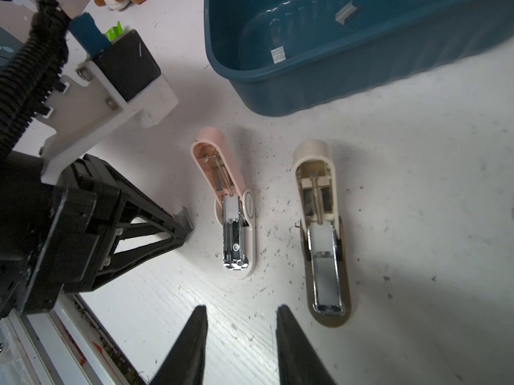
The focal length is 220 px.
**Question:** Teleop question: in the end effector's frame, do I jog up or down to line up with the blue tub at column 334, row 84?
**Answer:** Move the gripper up.

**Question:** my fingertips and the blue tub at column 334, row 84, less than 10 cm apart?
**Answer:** no

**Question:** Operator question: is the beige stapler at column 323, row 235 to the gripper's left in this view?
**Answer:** no

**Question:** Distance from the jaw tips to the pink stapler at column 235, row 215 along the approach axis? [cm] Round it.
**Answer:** Looks like 8 cm.

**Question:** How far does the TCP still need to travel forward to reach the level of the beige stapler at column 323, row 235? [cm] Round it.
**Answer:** Around 6 cm to go.

